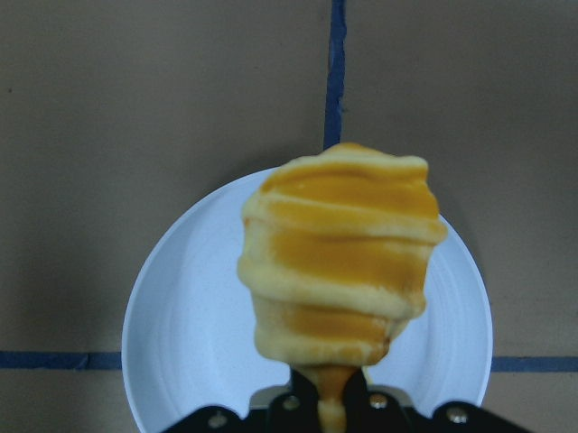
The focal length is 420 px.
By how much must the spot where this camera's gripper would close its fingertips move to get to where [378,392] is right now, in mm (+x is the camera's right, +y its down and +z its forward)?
(13, -10, -43)

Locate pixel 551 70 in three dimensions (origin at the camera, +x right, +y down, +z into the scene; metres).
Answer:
(0.159, -0.089, 0.257)

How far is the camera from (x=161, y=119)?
24.2 cm

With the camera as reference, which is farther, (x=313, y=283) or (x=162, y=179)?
(x=162, y=179)

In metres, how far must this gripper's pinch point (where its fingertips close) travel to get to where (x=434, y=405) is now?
0.123

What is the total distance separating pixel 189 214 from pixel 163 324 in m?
0.068

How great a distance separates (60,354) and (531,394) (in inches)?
11.48

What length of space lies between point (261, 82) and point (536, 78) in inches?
6.66

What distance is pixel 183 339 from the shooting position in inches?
9.50

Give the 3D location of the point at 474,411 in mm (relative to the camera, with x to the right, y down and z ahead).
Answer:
(46, 51, 106)

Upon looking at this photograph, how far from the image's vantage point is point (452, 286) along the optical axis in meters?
0.241

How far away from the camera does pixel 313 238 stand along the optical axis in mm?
125

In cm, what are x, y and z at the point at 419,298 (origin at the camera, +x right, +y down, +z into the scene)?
(4.0, 2.7, 13.5)

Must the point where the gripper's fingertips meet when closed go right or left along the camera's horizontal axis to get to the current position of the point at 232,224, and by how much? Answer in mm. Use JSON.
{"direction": "left", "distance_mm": 46}

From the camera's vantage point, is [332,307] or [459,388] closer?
[332,307]

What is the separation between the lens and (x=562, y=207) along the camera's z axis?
0.861 feet

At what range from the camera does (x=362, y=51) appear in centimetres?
24.8

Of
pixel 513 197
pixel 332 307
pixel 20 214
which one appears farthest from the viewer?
pixel 513 197

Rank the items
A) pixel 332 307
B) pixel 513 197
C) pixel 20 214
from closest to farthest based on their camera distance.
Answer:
pixel 332 307, pixel 20 214, pixel 513 197

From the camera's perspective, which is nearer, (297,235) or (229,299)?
(297,235)

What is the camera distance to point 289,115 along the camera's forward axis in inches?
9.73

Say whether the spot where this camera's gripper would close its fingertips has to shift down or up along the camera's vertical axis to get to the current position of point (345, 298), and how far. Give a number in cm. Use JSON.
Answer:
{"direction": "up", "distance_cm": 3.5}

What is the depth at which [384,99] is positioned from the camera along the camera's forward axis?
250 millimetres

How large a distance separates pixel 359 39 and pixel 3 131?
0.212m

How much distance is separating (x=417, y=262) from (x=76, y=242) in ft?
0.650

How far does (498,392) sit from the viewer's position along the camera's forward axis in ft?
0.869

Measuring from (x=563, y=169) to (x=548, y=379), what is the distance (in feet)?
0.443
